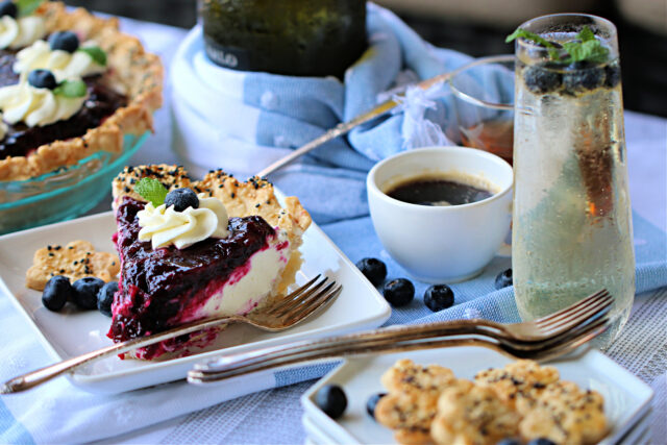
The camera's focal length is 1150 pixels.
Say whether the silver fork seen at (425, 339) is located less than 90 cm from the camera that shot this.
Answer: Yes.
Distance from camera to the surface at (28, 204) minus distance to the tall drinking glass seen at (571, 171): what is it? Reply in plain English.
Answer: 15.4 cm farther.
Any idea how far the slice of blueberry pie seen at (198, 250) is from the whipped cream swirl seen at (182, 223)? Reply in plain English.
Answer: It's about 1.7 cm.
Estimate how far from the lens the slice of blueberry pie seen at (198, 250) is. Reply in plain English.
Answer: Close to 53.2 cm.
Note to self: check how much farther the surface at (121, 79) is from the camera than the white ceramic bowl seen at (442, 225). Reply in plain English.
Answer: Close to 18.5 cm.
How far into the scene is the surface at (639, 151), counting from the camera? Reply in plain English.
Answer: It's 70.0 cm away.
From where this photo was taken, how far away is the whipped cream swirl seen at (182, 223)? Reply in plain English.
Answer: Approximately 54.0 cm.
